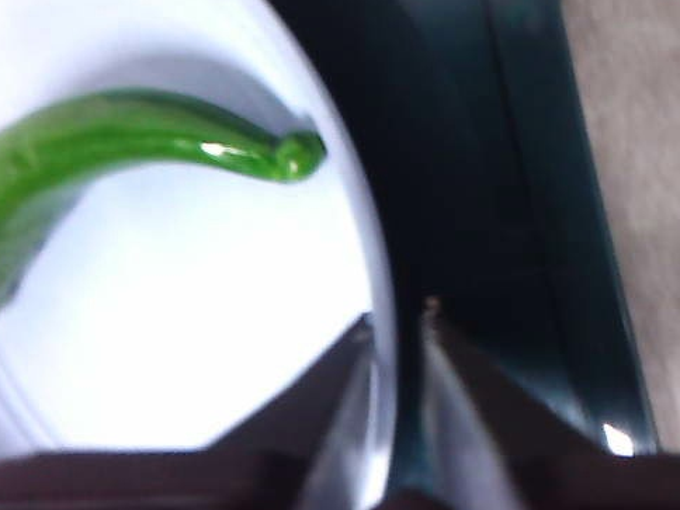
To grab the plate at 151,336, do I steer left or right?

Left!

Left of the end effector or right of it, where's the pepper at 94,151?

Left!

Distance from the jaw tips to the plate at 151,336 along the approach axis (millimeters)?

The plate at 151,336: 51 mm.

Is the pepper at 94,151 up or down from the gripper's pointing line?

Go up.

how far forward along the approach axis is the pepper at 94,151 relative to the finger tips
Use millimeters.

About 36 mm.

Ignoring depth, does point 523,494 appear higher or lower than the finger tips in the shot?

Point 523,494 is lower in the shot.

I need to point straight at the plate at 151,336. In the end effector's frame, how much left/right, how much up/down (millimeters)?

You'd move 72 mm to the left and 28 mm down.

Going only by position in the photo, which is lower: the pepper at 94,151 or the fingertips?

The fingertips are lower in the photo.

